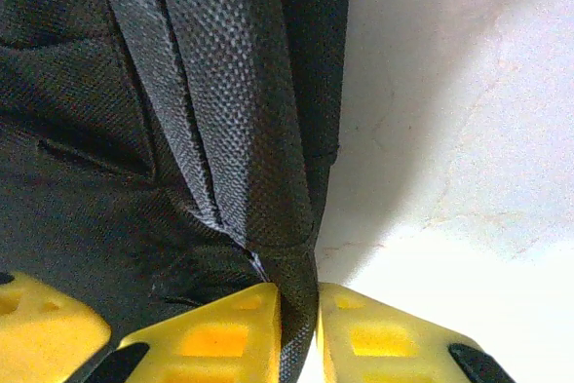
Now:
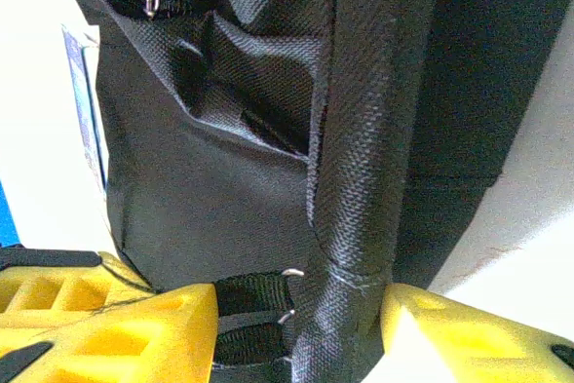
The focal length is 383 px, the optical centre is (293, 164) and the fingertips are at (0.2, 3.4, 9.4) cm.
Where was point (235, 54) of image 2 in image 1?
[11, 74]
